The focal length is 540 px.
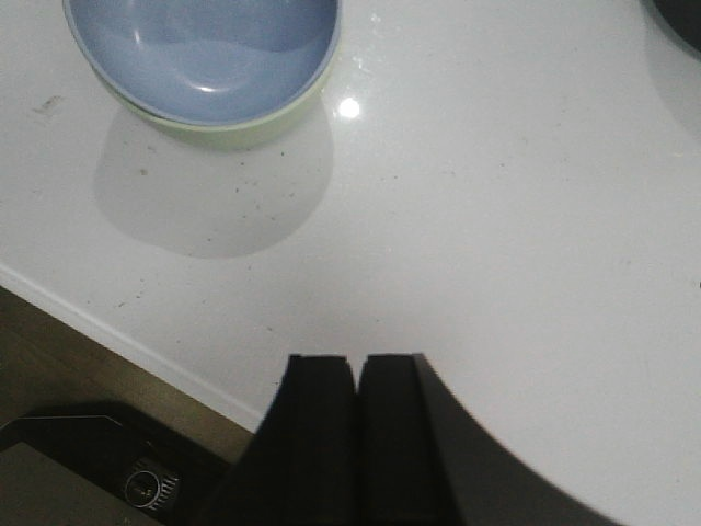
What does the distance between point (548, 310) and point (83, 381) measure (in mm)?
913

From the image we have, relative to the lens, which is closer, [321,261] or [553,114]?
[321,261]

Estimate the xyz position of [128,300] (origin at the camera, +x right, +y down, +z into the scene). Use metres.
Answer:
(-0.117, 0.027, 0.292)

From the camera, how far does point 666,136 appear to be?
346mm

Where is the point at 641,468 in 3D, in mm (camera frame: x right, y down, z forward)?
(152, 112, 280)

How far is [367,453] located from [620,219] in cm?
29.2

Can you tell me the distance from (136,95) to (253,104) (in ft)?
0.213

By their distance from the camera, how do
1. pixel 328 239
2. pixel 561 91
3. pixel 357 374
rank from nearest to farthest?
1. pixel 357 374
2. pixel 328 239
3. pixel 561 91

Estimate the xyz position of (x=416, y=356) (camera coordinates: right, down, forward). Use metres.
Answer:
(0.015, 0.022, 0.114)

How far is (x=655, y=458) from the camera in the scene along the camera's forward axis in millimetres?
282

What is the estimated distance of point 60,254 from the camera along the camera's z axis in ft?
0.977

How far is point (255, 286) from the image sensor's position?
0.979ft

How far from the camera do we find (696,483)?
0.916 feet

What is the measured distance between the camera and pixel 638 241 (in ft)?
1.052

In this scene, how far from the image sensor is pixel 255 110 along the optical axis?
1.035 feet

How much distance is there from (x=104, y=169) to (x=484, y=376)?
0.802 feet

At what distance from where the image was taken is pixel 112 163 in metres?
0.317

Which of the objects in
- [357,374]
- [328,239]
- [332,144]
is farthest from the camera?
[332,144]

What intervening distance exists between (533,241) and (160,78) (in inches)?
9.37

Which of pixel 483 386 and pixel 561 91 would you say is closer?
pixel 483 386

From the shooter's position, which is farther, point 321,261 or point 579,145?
point 579,145

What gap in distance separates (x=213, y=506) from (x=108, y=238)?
0.854 feet

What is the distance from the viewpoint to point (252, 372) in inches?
11.18
